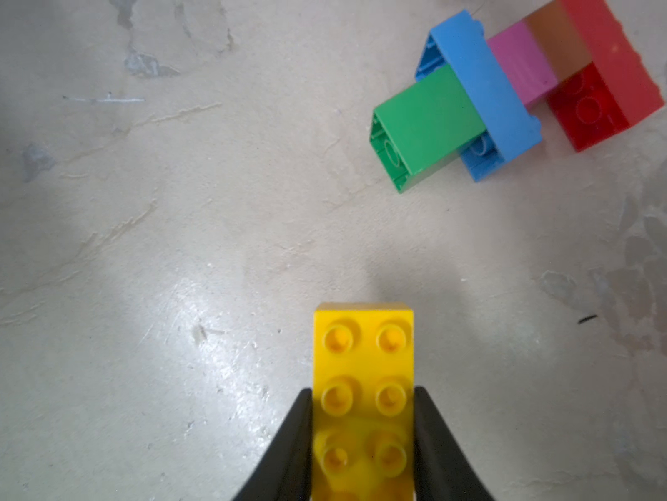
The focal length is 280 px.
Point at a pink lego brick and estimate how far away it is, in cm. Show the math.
Position in the image: (520, 56)
Endpoints: (504, 30), (543, 96)
Apparent span = sqrt((543 - 504)**2 + (96 - 30)**2) = 77 px
Real span ~ 3.2 cm
Depth = focal length * real span / apparent span = 280 * 3.2 / 77 = 11.6 cm
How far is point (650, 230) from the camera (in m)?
0.157
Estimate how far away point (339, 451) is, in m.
0.084
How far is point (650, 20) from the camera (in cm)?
16.4
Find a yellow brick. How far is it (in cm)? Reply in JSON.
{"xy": [362, 335], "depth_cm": 8.7}
